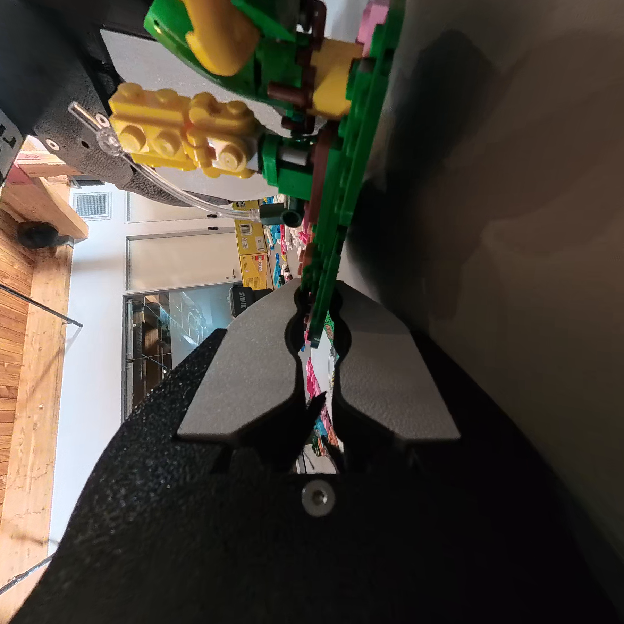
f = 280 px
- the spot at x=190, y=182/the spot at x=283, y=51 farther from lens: the spot at x=190, y=182
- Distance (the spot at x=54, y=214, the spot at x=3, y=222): 48 centimeters
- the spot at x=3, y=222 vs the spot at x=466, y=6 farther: the spot at x=3, y=222
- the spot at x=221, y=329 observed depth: 10 centimeters
